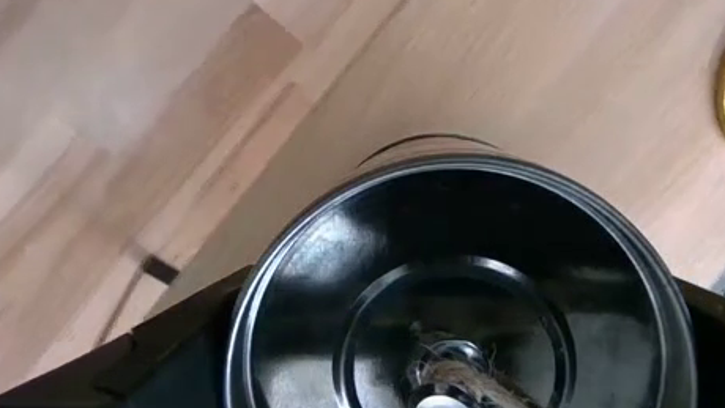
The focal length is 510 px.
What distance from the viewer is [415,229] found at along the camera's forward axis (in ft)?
0.274

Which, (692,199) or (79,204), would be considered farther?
(79,204)

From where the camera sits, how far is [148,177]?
31.6 cm

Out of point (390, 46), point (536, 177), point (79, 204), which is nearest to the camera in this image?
point (536, 177)

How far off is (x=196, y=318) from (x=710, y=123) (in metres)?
0.223

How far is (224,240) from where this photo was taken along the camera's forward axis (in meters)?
0.184

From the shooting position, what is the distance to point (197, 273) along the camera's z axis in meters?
0.185

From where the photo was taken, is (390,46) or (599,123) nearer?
(390,46)

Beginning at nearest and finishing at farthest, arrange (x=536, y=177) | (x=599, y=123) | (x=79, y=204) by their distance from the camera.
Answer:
1. (x=536, y=177)
2. (x=599, y=123)
3. (x=79, y=204)

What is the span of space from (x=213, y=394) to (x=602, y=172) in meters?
0.178

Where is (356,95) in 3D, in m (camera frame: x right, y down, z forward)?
(-0.001, -0.037, 0.177)

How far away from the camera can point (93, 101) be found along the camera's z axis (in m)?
0.298

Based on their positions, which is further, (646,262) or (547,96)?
(547,96)

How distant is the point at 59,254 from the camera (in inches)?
12.57

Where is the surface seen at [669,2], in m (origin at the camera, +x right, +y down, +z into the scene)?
(0.120, -0.079, 0.188)

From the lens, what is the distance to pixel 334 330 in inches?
3.45

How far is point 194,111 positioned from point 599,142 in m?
0.225

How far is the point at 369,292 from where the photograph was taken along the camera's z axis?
0.087 metres

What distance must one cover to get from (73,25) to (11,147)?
76mm

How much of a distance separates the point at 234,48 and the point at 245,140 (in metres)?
0.055

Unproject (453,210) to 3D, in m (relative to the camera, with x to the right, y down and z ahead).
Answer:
(0.015, 0.001, 0.082)

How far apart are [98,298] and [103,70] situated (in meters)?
0.139

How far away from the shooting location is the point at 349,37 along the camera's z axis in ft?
1.026
